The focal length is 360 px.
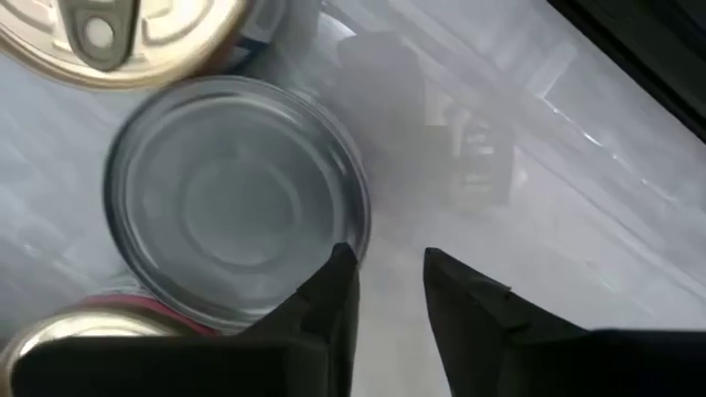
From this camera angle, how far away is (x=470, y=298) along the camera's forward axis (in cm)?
7.1

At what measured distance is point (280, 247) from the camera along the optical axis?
109mm

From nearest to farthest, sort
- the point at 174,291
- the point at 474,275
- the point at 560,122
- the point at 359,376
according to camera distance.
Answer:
1. the point at 474,275
2. the point at 174,291
3. the point at 560,122
4. the point at 359,376

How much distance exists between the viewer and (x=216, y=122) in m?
0.10

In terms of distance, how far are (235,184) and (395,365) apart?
0.380 ft

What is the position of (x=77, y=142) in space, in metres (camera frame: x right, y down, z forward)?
(-0.112, -0.023, 0.142)

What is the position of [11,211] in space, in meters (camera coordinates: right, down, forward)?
(-0.148, 0.005, 0.152)

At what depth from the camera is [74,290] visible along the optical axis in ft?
0.53

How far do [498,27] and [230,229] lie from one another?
0.11m

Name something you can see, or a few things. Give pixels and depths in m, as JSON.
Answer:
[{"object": "silver-lidded tin", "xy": [238, 204], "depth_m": 0.106}]

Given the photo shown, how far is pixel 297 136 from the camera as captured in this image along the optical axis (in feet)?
0.32

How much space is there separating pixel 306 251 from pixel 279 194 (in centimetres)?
1.9

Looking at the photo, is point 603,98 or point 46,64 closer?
point 46,64

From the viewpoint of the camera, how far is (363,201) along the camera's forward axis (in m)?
0.11

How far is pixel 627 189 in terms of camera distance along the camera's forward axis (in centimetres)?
13.7

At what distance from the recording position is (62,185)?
0.15 m

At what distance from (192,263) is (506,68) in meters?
0.12

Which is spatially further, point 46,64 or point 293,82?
point 293,82
